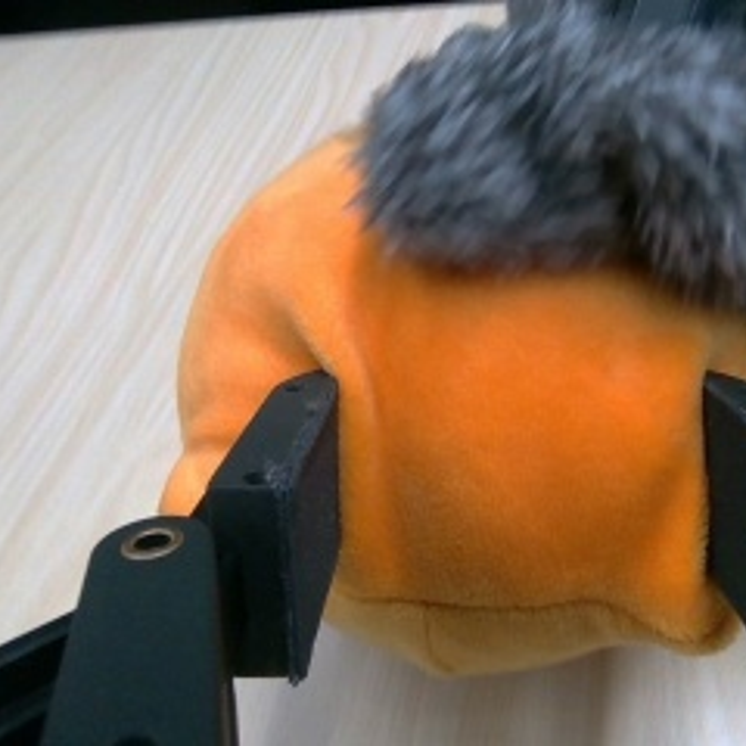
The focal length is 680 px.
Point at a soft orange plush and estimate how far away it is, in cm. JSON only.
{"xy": [523, 474], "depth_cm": 9.9}
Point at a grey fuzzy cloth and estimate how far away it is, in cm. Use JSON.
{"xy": [610, 184], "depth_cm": 9.1}
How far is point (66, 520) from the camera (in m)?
0.217
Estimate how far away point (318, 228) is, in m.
0.106
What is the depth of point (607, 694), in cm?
16.3
